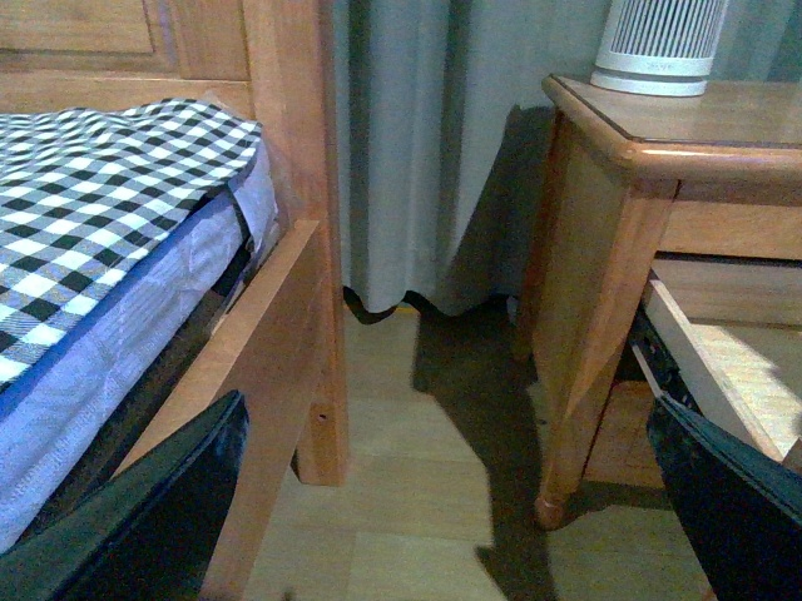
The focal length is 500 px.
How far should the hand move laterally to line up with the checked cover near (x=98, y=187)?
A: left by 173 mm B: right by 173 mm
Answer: A
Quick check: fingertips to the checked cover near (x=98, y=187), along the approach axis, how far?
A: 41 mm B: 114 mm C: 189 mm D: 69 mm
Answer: C
